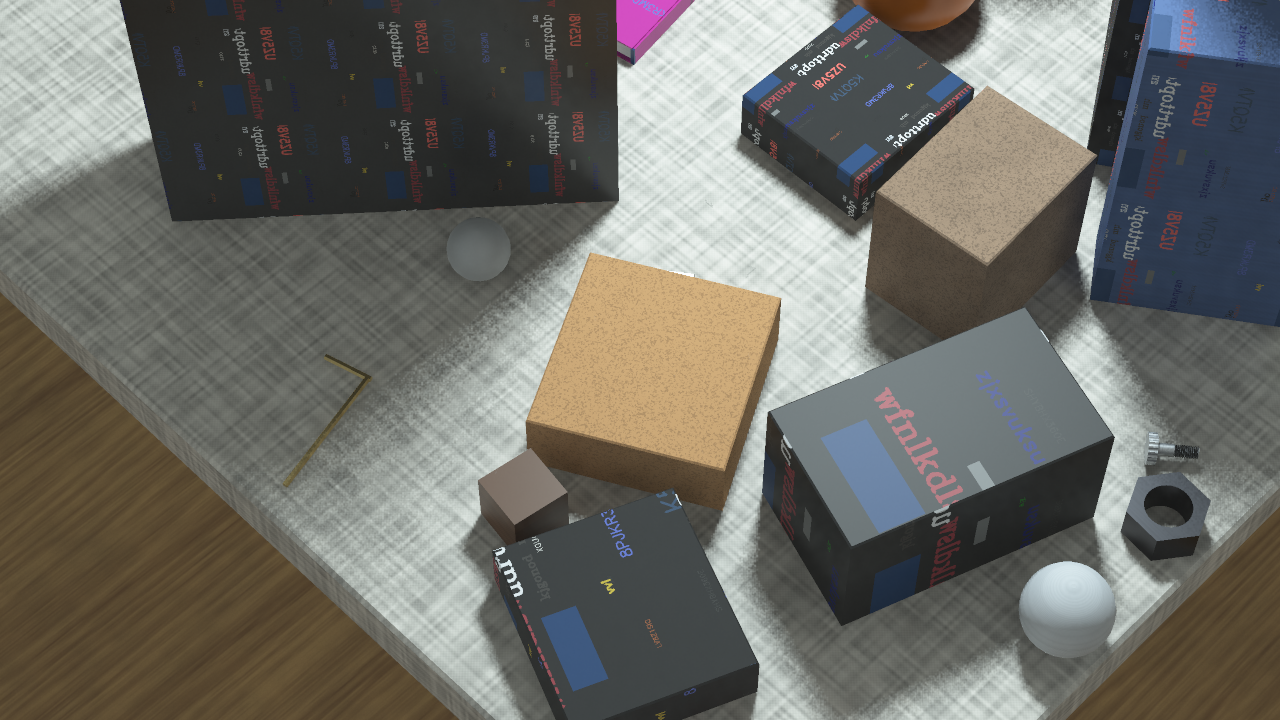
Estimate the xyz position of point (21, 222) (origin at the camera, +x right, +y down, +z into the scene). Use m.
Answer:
(-0.287, -0.064, 1.264)

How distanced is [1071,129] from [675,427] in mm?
271

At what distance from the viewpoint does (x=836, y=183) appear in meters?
1.25

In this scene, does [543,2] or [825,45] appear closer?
[543,2]

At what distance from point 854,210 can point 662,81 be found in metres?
0.12

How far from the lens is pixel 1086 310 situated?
4.054ft

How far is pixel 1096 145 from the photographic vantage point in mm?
1271

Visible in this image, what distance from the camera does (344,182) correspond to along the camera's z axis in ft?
4.09

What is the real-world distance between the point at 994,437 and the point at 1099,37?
292 mm

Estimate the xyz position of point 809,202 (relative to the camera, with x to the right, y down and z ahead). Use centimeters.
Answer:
(7.9, -7.4, 127.1)

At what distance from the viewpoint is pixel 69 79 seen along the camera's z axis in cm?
131.3

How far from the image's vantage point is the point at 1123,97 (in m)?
1.24

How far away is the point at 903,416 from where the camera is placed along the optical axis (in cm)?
112.5

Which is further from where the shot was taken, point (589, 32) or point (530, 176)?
point (530, 176)

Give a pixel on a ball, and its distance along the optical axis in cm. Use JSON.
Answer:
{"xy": [1067, 609], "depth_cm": 110.6}

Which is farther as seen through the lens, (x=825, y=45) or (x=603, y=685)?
(x=825, y=45)

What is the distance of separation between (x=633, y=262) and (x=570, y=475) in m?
0.12

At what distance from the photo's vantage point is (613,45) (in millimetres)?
1179
